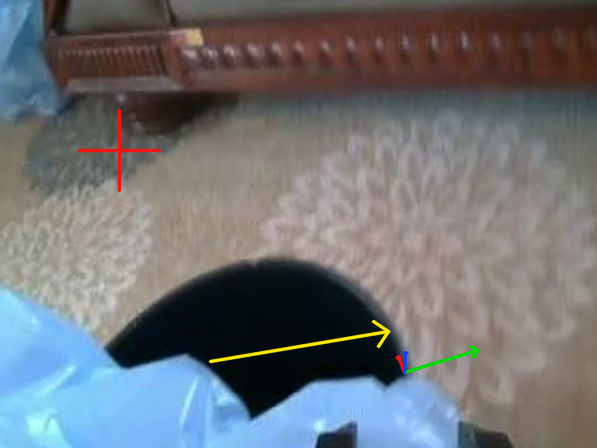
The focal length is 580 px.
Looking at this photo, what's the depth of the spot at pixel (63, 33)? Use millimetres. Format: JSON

{"value_mm": 1024}

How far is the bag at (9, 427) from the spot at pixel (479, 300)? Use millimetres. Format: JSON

{"value_mm": 512}

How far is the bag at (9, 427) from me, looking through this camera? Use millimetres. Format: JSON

{"value_mm": 274}

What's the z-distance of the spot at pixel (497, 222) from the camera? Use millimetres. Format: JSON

{"value_mm": 728}

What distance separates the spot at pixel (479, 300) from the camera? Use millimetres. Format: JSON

{"value_mm": 657}

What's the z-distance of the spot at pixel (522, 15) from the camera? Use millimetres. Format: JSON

{"value_mm": 708}

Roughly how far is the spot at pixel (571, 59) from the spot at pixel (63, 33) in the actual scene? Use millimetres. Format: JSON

{"value_mm": 795}

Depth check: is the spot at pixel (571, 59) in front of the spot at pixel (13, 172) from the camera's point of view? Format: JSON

{"value": true}

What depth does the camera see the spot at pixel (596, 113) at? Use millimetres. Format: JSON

{"value_mm": 802}

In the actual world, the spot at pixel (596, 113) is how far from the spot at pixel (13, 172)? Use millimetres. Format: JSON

{"value_mm": 1005}

